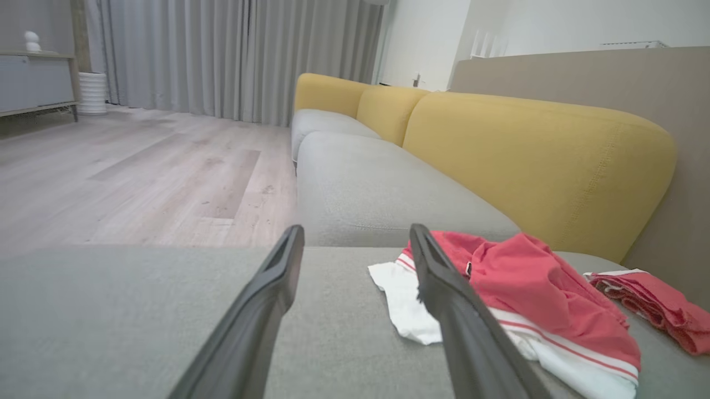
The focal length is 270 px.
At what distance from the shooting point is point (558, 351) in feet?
0.860

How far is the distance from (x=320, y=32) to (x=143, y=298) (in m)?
3.483

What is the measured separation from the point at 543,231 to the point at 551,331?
56.2cm

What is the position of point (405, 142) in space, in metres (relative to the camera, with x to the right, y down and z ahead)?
(0.297, -0.418, 1.604)

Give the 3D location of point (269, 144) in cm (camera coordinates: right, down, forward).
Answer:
(-75.2, -59.3, 236.4)

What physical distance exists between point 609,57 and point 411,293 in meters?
1.128

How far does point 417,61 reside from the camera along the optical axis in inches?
84.80

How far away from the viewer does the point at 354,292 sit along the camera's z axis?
31.0 cm

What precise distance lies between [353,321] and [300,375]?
74 mm

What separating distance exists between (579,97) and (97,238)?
1741mm

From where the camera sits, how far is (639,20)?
0.925 metres

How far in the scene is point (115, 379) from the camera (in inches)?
7.18

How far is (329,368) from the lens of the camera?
0.218m

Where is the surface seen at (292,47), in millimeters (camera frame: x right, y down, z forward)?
(-715, -1861, 3017)

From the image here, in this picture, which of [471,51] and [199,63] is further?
[199,63]

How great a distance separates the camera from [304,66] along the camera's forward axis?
122.69 inches

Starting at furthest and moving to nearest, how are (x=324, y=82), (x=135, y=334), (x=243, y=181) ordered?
(x=324, y=82), (x=243, y=181), (x=135, y=334)

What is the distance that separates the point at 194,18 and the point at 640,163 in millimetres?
3662

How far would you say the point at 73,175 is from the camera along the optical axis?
122.5 centimetres

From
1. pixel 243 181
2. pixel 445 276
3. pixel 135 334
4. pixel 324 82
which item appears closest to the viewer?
pixel 445 276

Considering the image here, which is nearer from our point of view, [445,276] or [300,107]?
[445,276]

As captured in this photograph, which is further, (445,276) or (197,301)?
(197,301)

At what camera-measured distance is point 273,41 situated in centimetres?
294.7
